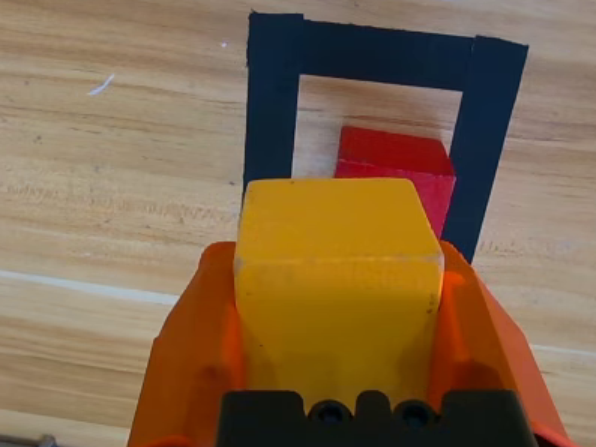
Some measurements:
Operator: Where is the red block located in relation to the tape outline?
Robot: The red block is on the table inside the tape outline.
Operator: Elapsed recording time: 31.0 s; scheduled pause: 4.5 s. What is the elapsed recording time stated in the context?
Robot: The elapsed recording time is 31.0 s.
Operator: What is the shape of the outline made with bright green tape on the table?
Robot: The tape outline on the table is black rather than green, and it appears to be roughly square.
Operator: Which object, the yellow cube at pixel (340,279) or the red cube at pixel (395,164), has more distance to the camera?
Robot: the red cube
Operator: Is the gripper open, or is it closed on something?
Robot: The gripper is closed on a yellow block.
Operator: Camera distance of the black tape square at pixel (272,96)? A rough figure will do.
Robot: approx. 23 cm
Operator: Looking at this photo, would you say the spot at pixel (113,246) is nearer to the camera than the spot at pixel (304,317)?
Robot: no
